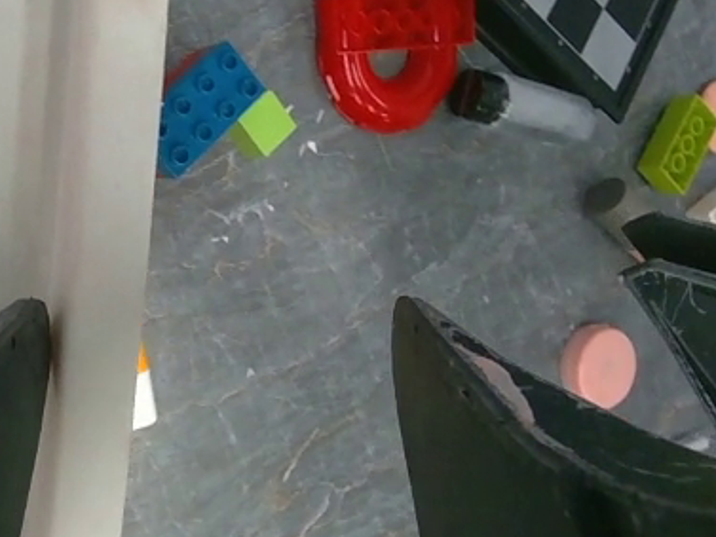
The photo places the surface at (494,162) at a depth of 529 mm.
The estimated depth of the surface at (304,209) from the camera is 454 mm.
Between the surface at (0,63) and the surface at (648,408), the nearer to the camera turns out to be the surface at (0,63).
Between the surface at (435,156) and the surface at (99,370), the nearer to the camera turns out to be the surface at (99,370).
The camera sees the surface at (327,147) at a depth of 458 mm.
